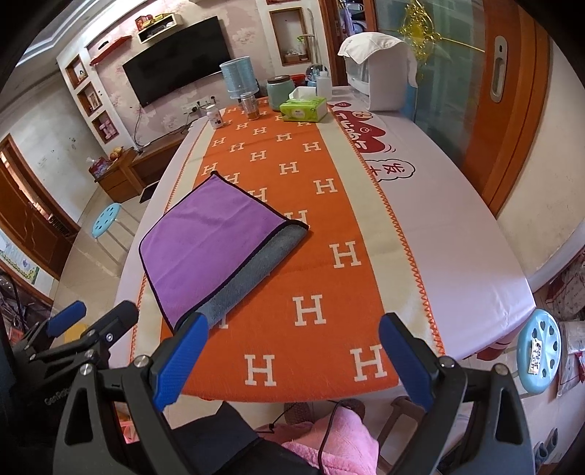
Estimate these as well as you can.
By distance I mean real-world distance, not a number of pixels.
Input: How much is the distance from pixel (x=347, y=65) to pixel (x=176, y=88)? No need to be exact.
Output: Approximately 1945 mm
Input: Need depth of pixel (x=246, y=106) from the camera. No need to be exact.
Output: Approximately 701 mm
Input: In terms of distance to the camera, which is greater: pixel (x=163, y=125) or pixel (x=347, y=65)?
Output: Pixel (x=163, y=125)
